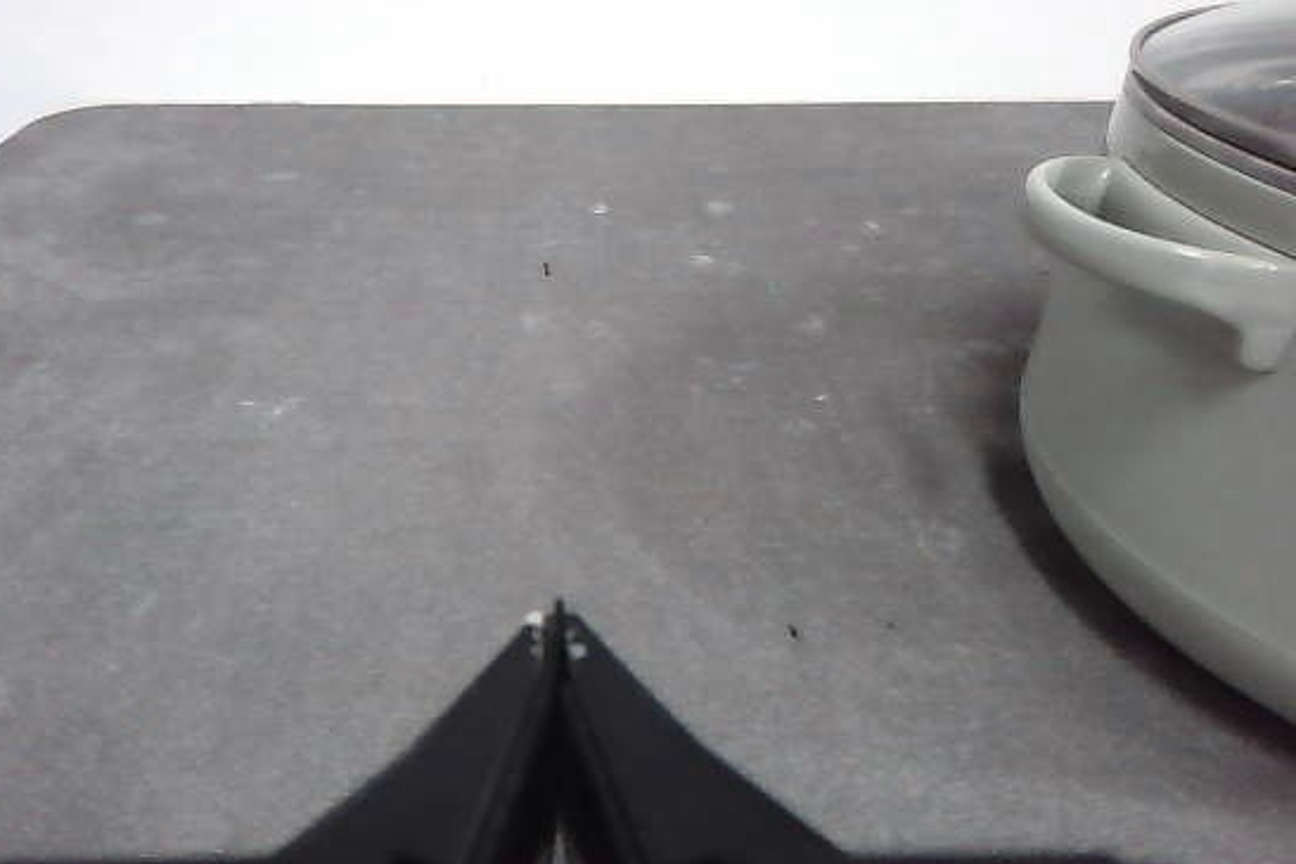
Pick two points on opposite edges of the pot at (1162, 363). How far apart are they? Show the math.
Actual size ≈ 17.4 cm
Edge pixels: (1158, 24), (1158, 628)
Size in pixels = 628 − 24 = 604 px
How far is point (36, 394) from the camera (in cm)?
42.3
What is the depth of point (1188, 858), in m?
0.241
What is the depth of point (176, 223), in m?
0.576
